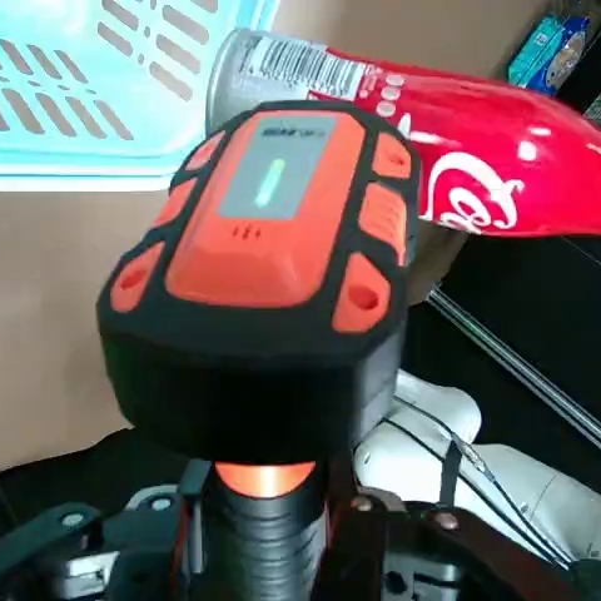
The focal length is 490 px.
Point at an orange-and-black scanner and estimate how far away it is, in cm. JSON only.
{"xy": [252, 318], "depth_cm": 9.3}
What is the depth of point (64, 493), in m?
0.736
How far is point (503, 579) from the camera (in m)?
0.084
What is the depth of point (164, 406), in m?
0.093
